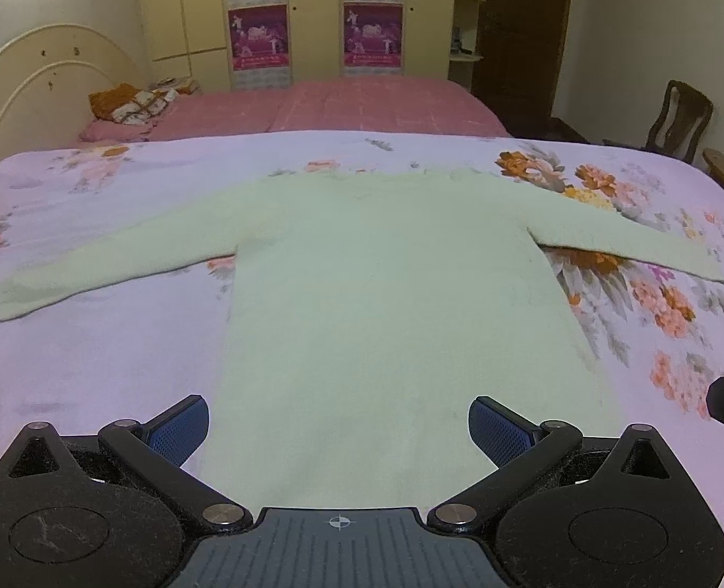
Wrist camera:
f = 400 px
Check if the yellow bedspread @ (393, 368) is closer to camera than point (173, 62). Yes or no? Yellow bedspread not found
Locate a pale green sweater and estimate the distance from the camera (m). (383, 298), 0.4 meters
The floral bedspread @ (75, 373) is how far from the camera? Roughly is fine. ~0.3 meters
